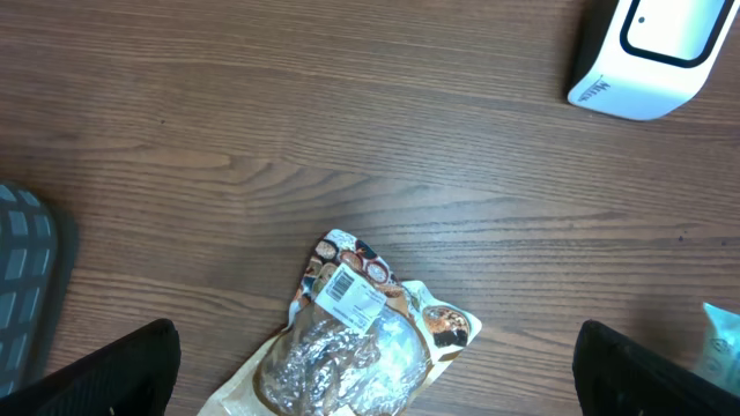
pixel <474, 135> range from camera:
14 in
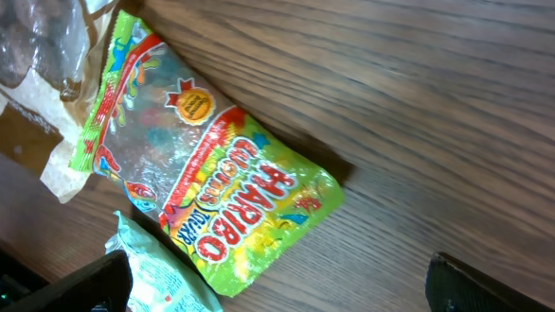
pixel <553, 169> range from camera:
6 in
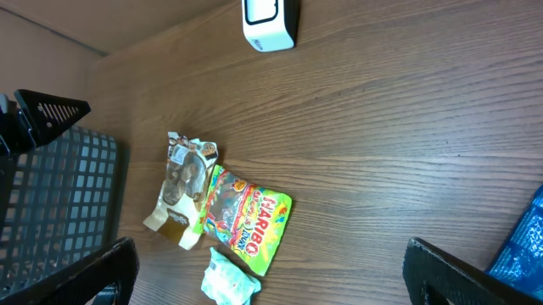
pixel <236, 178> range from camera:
20 in
